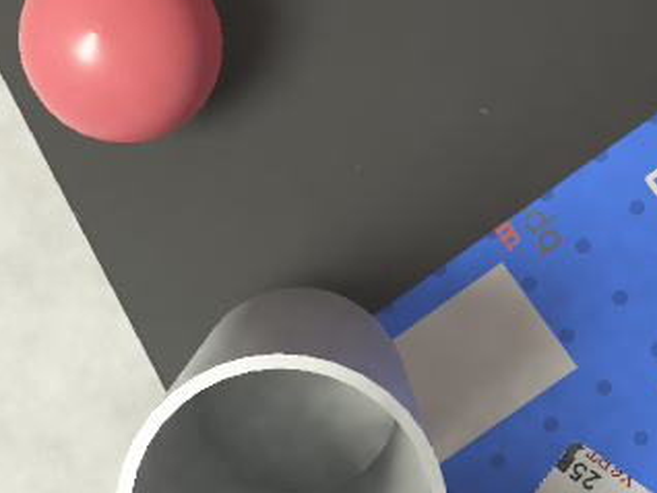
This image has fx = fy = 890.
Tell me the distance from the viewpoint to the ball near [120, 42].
22.7 cm
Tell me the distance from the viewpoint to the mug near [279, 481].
29.0 cm
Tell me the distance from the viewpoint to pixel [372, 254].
28.8 cm
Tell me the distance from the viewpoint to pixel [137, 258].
28.9 cm
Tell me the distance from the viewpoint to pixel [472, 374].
29.1 cm
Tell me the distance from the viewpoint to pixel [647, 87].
28.3 cm
